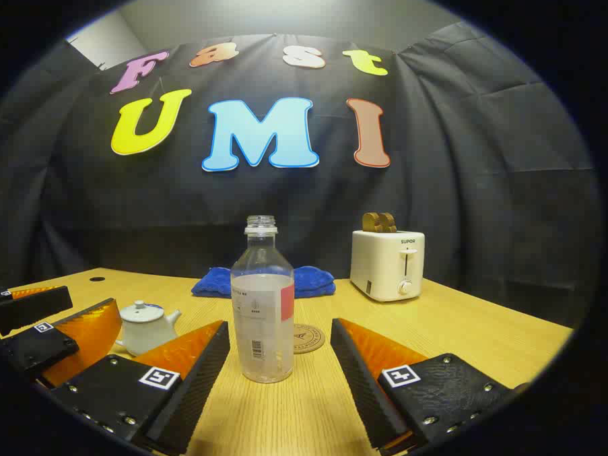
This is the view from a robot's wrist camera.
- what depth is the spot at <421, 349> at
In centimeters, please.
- 23.6 cm.
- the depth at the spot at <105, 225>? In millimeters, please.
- 533 mm.
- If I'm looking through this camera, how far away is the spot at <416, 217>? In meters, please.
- 0.732 m.
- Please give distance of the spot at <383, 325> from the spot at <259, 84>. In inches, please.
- 36.0 in.
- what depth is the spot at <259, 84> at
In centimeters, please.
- 62.6 cm.
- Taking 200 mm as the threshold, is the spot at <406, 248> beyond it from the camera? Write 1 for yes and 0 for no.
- 1
